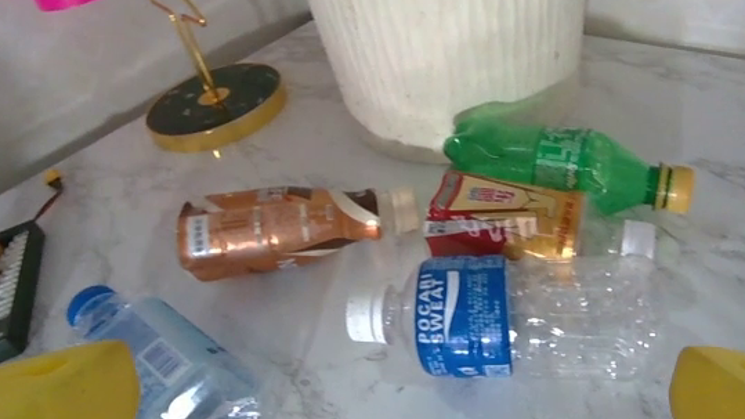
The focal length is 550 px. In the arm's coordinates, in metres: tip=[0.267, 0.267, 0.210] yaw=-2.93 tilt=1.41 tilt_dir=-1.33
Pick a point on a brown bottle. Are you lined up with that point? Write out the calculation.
Brown bottle: pixel (279, 227)
Spot straight below the gripper: below the picture
Offset right in the picture: about -0.111 m
Offset up in the picture: about 0.217 m
Picture right, in the arm's axes = (cos(yaw), sin(yaw)) = (cos(-2.93), sin(-2.93)) = (-0.978, -0.210)
Picture up, in the arm's axes = (-sin(yaw), cos(yaw)) = (0.210, -0.978)
Move = offset right * picture right + offset up * picture up = -0.111 * (-0.978, -0.210) + 0.217 * (0.210, -0.978) = (0.154, -0.189) m
Goal = tip + move = (0.267, 0.267) + (0.154, -0.189) = (0.421, 0.078) m
Distance to move = sqrt(0.154^2 + (-0.189)^2) = 0.244 m
Lined up (within 0.02 m)? 0.244 >= 0.02, so no
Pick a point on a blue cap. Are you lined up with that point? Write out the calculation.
Blue cap: pixel (91, 291)
Spot straight below the gripper: below the picture
Offset right in the picture: about -0.234 m
Offset up in the picture: about 0.184 m
Picture right, in the arm's axes = (cos(yaw), sin(yaw)) = (cos(-2.93), sin(-2.93)) = (-0.978, -0.210)
Picture up, in the arm's axes = (-sin(yaw), cos(yaw)) = (0.210, -0.978)
Move = offset right * picture right + offset up * picture up = -0.234 * (-0.978, -0.210) + 0.184 * (0.210, -0.978) = (0.267, -0.131) m
Goal = tip + move = (0.267, 0.267) + (0.267, -0.131) = (0.534, 0.136) m
Distance to move = sqrt(0.267^2 + (-0.131)^2) = 0.297 m
Lined up (within 0.02 m)? 0.297 >= 0.02, so no
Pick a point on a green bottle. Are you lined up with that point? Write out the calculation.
Green bottle: pixel (568, 159)
Spot straight below the gripper: below the picture
Offset right in the picture: about 0.082 m
Offset up in the picture: about 0.232 m
Picture right, in the arm's axes = (cos(yaw), sin(yaw)) = (cos(-2.93), sin(-2.93)) = (-0.978, -0.210)
Picture up, in the arm's axes = (-sin(yaw), cos(yaw)) = (0.210, -0.978)
Move = offset right * picture right + offset up * picture up = 0.082 * (-0.978, -0.210) + 0.232 * (0.210, -0.978) = (-0.031, -0.244) m
Goal = tip + move = (0.267, 0.267) + (-0.031, -0.244) = (0.236, 0.023) m
Distance to move = sqrt((-0.031)^2 + (-0.244)^2) = 0.246 m
Lined up (within 0.02 m)? 0.246 >= 0.02, so no
